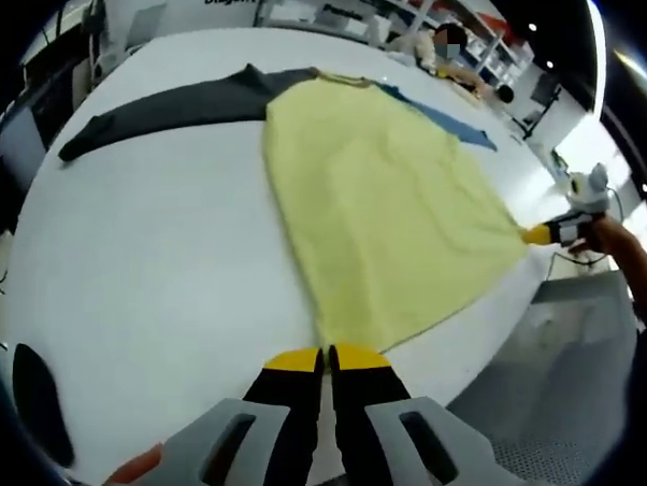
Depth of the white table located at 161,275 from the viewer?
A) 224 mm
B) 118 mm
B) 118 mm
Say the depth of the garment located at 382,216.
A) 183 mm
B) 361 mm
A) 183 mm
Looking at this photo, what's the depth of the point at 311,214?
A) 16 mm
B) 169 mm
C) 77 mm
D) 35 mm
B) 169 mm
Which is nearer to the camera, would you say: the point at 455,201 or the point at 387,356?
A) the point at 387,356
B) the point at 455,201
A) the point at 387,356
